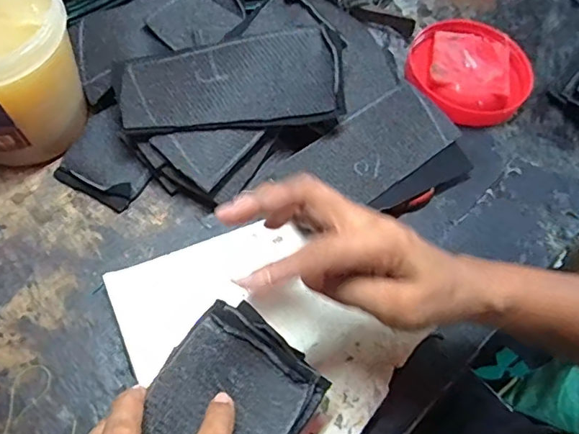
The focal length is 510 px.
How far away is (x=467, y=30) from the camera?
54.5 centimetres

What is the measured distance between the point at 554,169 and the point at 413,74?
16.3cm

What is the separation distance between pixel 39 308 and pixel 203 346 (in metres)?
0.167

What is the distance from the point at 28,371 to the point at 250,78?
28.9cm

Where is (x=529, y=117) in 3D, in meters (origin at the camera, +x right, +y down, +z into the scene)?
(0.240, -0.100, 0.531)

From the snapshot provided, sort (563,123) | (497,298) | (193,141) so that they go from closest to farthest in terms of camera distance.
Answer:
(497,298) → (193,141) → (563,123)

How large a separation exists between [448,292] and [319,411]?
13.2cm

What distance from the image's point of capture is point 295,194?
28.0 cm

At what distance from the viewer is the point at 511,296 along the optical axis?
313 mm

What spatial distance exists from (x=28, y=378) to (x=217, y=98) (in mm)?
263

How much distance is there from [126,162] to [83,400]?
199mm

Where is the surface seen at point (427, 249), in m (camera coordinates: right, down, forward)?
(0.076, 0.018, 0.288)

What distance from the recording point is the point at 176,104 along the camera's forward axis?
42.1cm

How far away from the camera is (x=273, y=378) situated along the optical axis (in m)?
0.294

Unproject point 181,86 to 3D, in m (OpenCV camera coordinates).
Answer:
(-0.092, -0.110, 0.426)

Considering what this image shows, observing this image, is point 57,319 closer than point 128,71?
Yes

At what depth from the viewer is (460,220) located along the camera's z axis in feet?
1.515

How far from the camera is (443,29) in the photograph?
1.812ft

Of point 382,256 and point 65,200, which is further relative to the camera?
point 65,200

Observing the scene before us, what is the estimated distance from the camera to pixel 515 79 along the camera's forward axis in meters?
0.532

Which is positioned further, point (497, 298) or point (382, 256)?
point (497, 298)

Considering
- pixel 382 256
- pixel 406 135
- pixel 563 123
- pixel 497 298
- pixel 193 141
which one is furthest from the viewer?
pixel 563 123

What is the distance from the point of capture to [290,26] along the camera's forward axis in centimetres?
44.1
